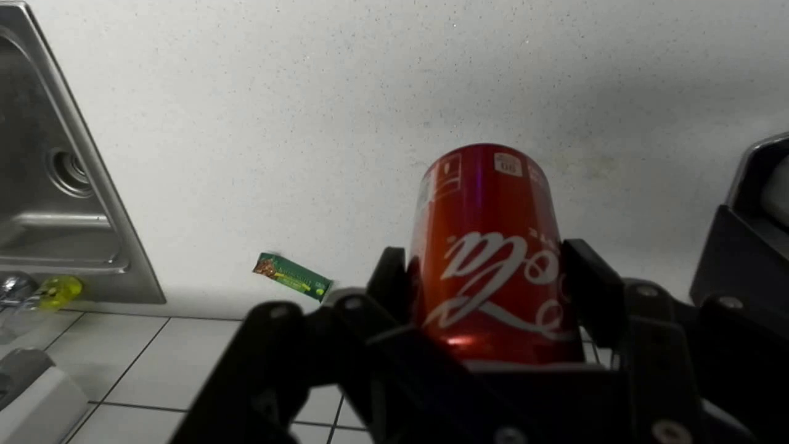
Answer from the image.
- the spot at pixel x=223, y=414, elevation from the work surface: 54 cm
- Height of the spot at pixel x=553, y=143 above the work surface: 0 cm
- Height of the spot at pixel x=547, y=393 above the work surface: 53 cm
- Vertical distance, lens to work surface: 59 cm
